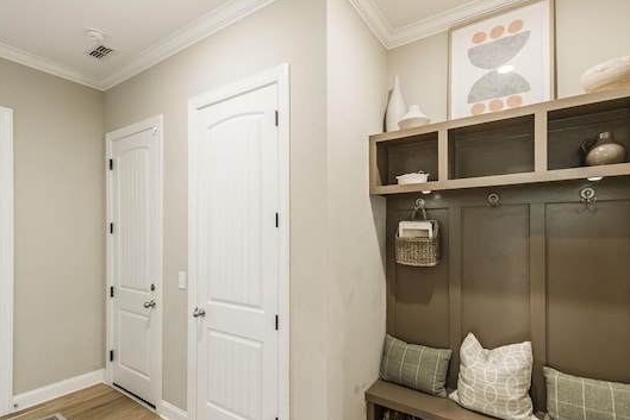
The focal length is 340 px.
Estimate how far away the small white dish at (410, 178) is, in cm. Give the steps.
Endpoints: (396, 179), (429, 174)
True size ≈ 20.1 cm
Apparent size = sqrt((429 - 396)^2 + (179 - 174)^2) = 33 px
Depth = focal length * true size / apparent size = 340 * 20.1 / 33 = 207.1 cm
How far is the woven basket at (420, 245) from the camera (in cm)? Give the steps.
Endpoints: (417, 221), (417, 267)
True size ≈ 29.1 cm
Apparent size = 267 - 221 = 46 px
Depth = focal length * true size / apparent size = 340 * 29.1 / 46 = 215.1 cm
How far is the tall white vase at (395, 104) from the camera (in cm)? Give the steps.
Endpoints: (397, 76), (388, 132)
True size ≈ 38.0 cm
Apparent size = sqrt((397 - 388)^2 + (132 - 76)^2) = 57 px
Depth = focal length * true size / apparent size = 340 * 38.0 / 57 = 226.7 cm
